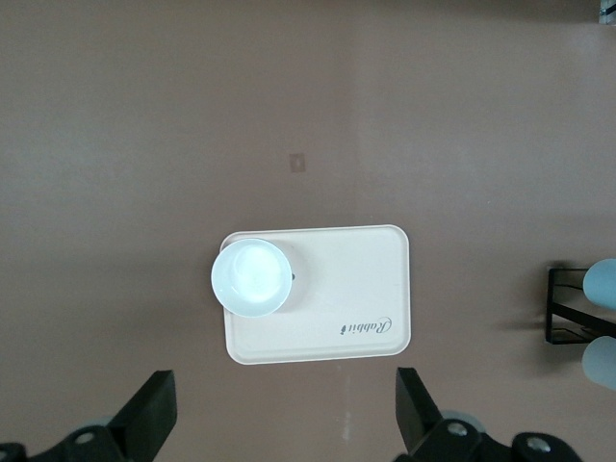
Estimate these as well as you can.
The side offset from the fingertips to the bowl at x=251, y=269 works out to 8.4 cm to the left.
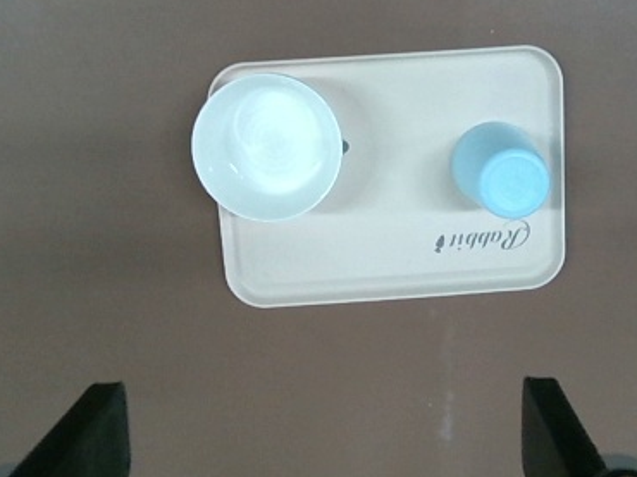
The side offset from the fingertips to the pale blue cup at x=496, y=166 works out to 10.5 cm to the right.
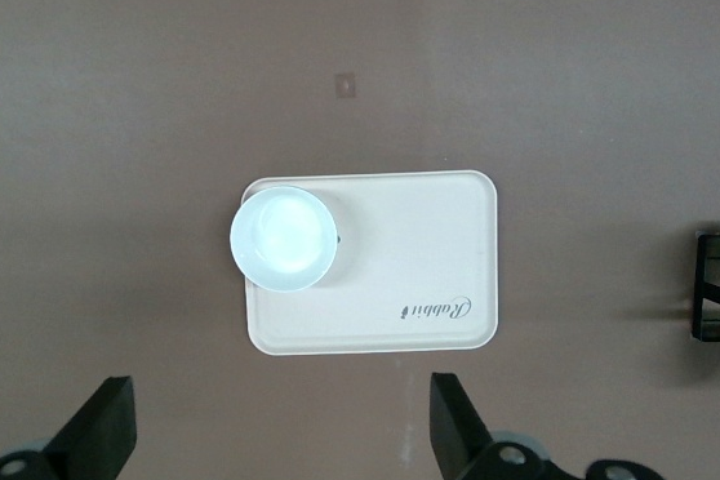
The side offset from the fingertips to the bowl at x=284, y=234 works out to 2.8 cm to the left.
